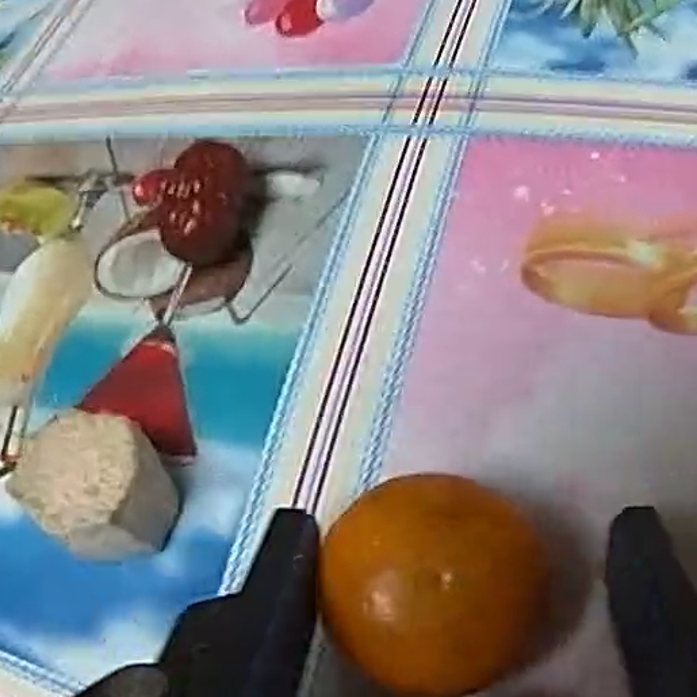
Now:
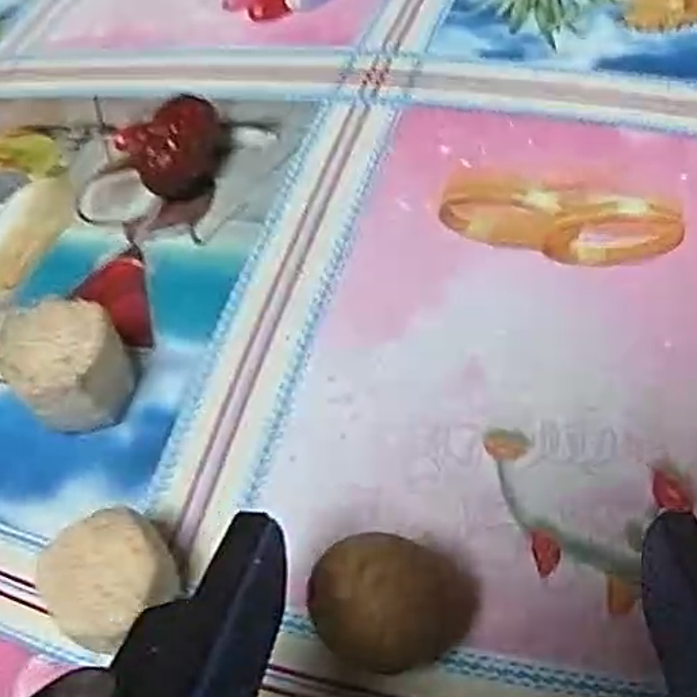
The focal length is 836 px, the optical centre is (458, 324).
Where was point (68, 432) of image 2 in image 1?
[106, 562]
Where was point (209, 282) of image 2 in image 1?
[255, 370]
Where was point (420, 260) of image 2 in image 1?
[503, 337]
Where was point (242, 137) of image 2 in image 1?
[280, 185]
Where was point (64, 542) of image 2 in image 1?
out of view
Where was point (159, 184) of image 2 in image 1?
[185, 250]
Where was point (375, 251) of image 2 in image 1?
[449, 326]
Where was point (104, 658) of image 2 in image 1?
out of view
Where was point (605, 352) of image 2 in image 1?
out of view
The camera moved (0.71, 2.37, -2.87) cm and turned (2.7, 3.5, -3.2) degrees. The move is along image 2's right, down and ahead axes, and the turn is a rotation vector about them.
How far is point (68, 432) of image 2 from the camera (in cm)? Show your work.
Same point in image 1: (106, 562)
Lens distortion: too large to triangulate
Depth ≈ 16.2 cm
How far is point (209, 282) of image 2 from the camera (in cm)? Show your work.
Same point in image 1: (255, 370)
Lens distortion: too large to triangulate
Depth ≈ 18.3 cm
